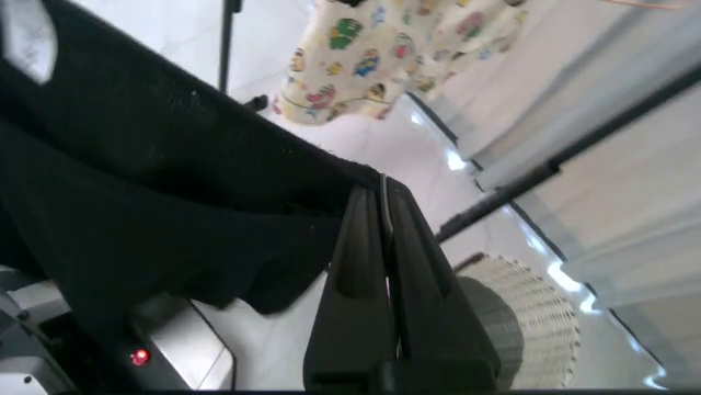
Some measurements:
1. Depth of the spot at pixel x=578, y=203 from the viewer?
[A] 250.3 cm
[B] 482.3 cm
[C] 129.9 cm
[C] 129.9 cm
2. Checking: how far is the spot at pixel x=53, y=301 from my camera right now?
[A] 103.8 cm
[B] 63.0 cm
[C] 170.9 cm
[B] 63.0 cm
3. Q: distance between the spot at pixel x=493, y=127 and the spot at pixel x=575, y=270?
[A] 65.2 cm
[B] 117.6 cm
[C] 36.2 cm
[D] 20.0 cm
[A] 65.2 cm
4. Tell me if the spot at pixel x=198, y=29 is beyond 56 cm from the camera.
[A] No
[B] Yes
[B] Yes
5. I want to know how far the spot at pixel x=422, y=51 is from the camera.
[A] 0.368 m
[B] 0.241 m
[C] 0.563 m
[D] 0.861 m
[C] 0.563 m
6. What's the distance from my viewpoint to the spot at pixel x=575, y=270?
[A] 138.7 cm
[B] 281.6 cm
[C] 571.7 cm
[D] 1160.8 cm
[A] 138.7 cm
